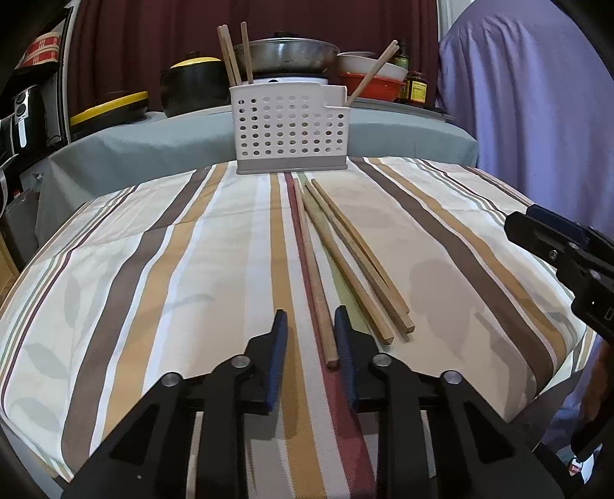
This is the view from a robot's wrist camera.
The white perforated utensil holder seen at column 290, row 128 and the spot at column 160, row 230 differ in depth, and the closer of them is the spot at column 160, row 230.
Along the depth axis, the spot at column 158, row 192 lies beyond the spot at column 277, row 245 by 0.121 m.
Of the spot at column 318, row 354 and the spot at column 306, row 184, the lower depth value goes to the spot at column 318, row 354.
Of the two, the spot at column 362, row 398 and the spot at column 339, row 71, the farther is the spot at column 339, row 71.
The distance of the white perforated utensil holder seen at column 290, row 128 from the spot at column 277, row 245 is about 0.224 m.
